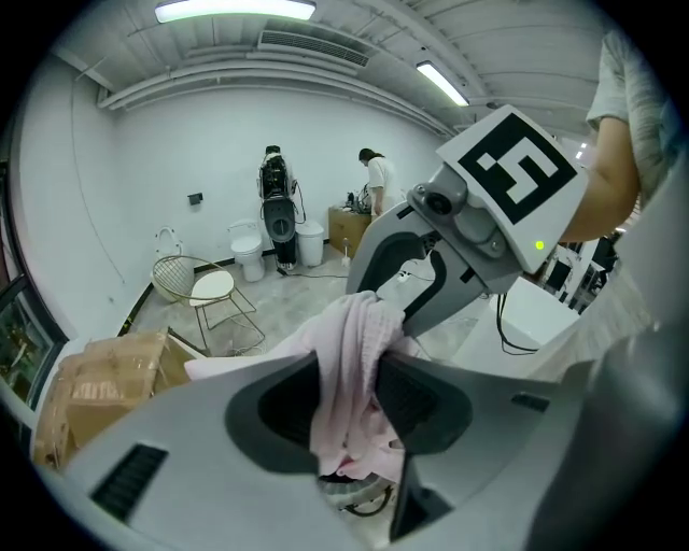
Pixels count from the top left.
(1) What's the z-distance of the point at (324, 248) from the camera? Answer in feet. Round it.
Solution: 9
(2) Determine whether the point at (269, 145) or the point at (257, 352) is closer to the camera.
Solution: point at (257, 352)
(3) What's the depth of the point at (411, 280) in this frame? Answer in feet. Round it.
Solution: 6
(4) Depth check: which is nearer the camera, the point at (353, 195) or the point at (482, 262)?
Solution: point at (482, 262)
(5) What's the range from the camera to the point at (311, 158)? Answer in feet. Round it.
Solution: 7
